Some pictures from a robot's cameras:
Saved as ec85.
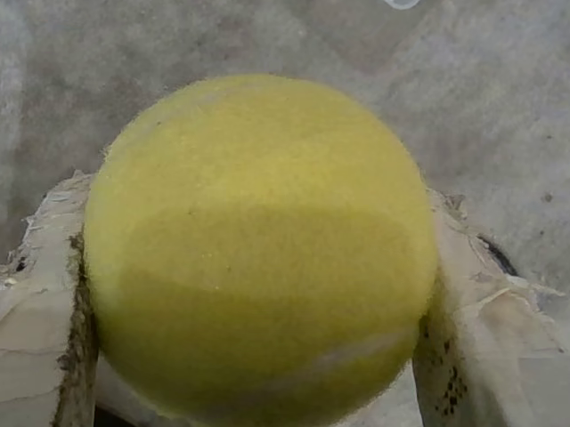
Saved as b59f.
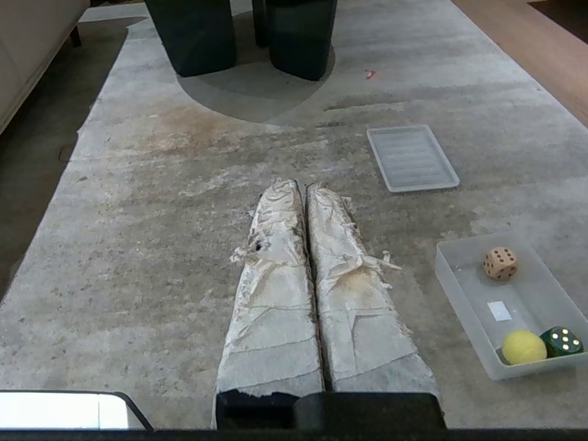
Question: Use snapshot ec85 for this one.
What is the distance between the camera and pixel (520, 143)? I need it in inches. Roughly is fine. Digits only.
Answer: 19

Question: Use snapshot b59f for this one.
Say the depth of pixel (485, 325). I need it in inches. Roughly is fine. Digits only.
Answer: 32

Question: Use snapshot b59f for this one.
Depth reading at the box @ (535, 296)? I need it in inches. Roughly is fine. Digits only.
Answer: 33

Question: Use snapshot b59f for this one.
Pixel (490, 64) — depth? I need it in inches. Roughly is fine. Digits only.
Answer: 60

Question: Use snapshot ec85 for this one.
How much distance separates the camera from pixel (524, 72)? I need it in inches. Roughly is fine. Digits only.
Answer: 18

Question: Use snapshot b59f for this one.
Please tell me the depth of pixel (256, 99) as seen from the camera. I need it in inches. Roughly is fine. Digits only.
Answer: 56

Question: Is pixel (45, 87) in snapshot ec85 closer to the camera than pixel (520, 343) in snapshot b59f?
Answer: yes

